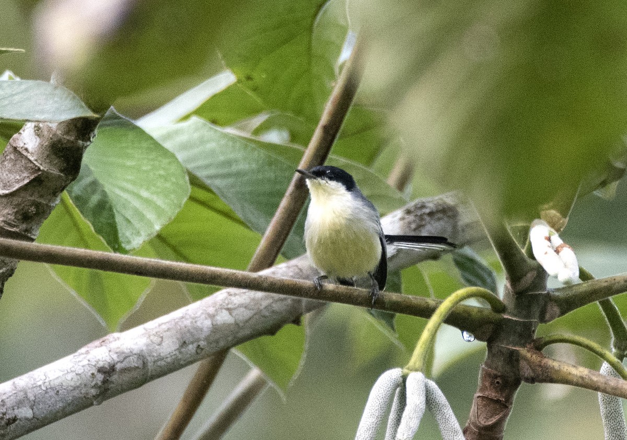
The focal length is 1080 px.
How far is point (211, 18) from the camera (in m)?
0.30
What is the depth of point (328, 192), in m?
0.98
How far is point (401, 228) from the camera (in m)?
0.74
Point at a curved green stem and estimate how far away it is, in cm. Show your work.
Pixel: (439, 320)
Edge pixels: (403, 368), (483, 288)
Apparent size = √((483 - 403)² + (368 - 288)²) = 113 px
Actual size ≈ 5.0 cm
Depth = focal length × actual size / apparent size = 1080 × 5.0 / 113 = 47.8 cm
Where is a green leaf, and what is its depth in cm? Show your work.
Pixel: (256, 173)
Edge pixels: (152, 132), (398, 206)
Apparent size = √((398 - 152)² + (206 - 132)²) = 257 px
Actual size ≈ 16.2 cm
Depth = focal length × actual size / apparent size = 1080 × 16.2 / 257 = 68.1 cm
